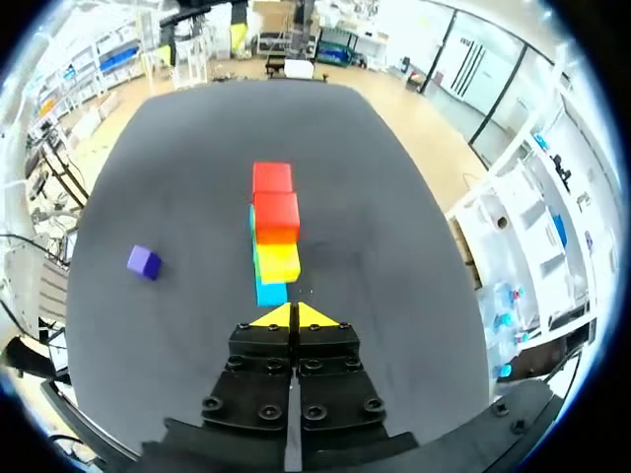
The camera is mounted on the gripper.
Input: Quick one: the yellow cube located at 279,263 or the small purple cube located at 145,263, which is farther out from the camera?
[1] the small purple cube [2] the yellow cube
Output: [1] the small purple cube
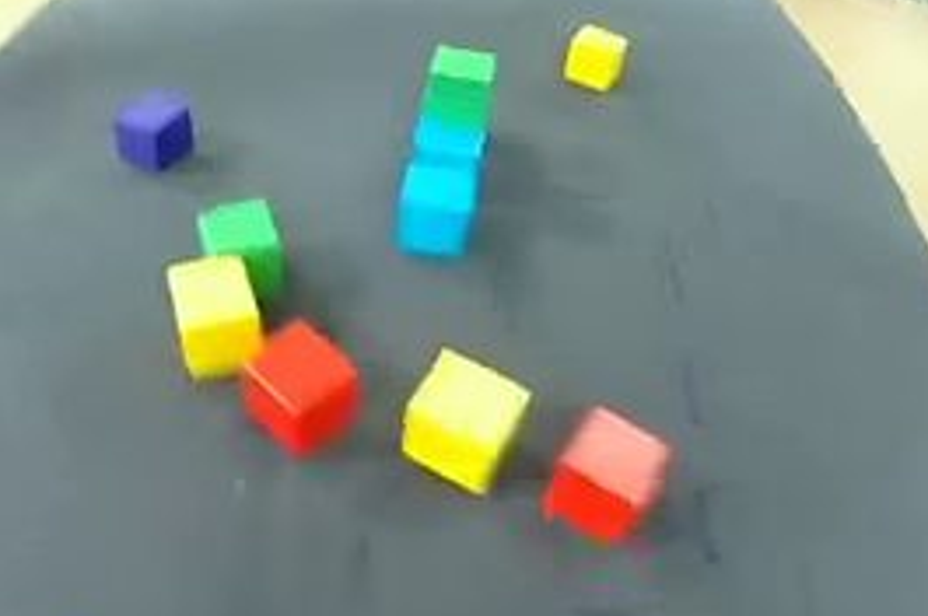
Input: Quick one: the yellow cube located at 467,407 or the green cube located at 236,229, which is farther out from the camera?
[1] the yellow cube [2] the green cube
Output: [2] the green cube
